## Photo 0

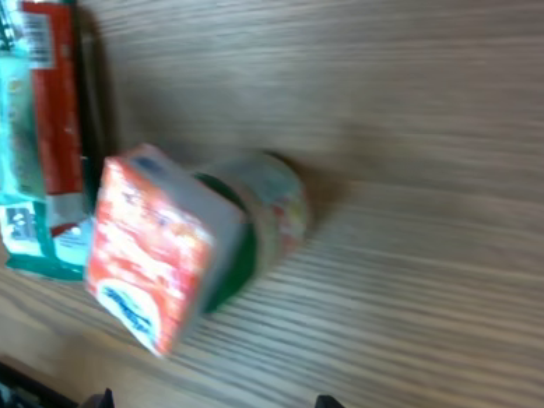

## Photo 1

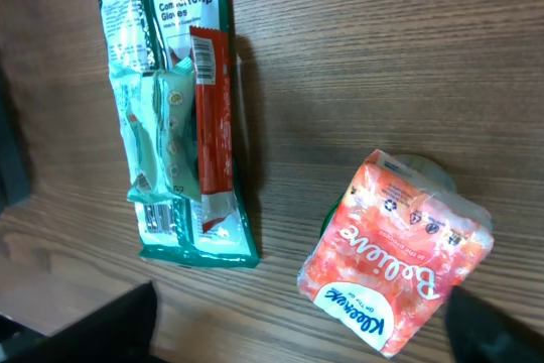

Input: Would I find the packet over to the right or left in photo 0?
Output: Left.
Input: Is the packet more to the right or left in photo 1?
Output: Right.
